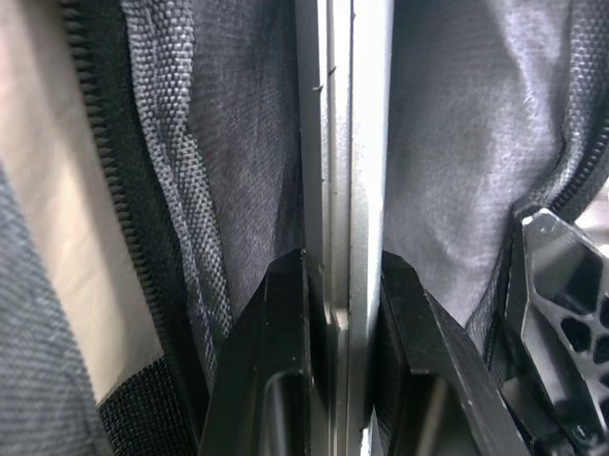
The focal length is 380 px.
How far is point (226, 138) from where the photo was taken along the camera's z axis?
0.079 metres

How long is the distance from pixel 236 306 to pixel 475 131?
0.071 metres

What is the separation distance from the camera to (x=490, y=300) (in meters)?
0.105

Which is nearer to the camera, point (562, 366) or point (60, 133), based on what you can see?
point (60, 133)

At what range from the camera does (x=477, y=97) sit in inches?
3.39

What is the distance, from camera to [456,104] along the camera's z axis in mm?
88

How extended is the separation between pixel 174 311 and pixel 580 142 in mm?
103

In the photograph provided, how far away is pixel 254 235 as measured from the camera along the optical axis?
91 mm

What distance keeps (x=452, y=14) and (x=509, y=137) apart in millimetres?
30

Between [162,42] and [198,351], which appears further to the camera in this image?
[198,351]

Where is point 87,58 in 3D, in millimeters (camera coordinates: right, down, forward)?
(-37, -29, 63)

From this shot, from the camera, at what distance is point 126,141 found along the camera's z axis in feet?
0.230

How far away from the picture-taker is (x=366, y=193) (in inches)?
2.52

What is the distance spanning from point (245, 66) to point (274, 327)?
5.3 centimetres

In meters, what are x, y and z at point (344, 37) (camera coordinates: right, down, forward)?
(0.006, -0.030, 0.058)

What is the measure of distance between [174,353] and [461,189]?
0.262 feet

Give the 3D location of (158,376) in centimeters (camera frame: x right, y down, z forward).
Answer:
(-3.6, 3.6, 9.0)

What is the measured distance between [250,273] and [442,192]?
2.05 inches

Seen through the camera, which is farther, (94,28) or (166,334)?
(166,334)

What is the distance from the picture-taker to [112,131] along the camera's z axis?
0.069 meters

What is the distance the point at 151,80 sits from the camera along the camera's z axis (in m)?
0.066
